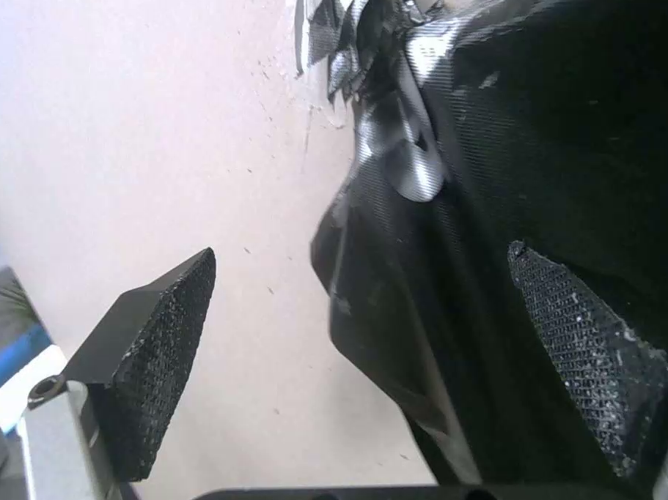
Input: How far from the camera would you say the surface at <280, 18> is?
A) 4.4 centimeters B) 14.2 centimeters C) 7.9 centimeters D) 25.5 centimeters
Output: D
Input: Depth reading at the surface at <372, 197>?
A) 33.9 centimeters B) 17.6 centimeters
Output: B
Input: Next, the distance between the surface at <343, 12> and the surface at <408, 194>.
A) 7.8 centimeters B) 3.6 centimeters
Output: A
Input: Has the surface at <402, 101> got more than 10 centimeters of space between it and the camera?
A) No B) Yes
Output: B
